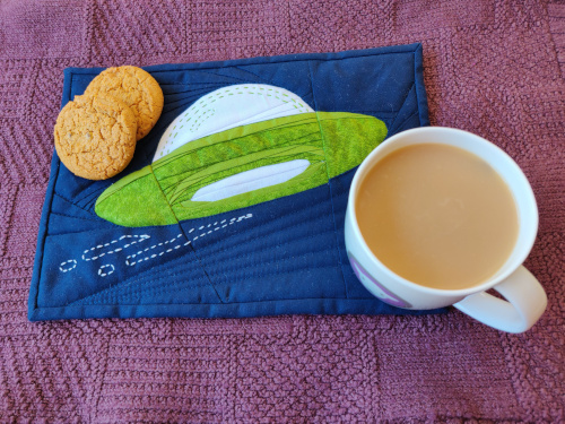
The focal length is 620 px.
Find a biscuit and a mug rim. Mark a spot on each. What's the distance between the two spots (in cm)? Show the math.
Biscuit: pixel (95, 136), depth ≈ 39.2 cm
Mug rim: pixel (516, 245), depth ≈ 31.8 cm
Gap in the image plane ≈ 24.8 cm
Depth gap = 39.2 − 31.8 = 7.4 cm
Total distance = √(gap in the image plane² + depth gap²) = √(24.8² + 7.4²) = 25.9 cm
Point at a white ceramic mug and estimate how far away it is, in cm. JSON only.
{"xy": [474, 296], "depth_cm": 33.4}
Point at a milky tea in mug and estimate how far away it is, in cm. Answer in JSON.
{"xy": [437, 216], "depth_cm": 32.3}
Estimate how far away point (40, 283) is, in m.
0.391
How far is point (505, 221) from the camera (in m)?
0.325
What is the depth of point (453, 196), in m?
0.328
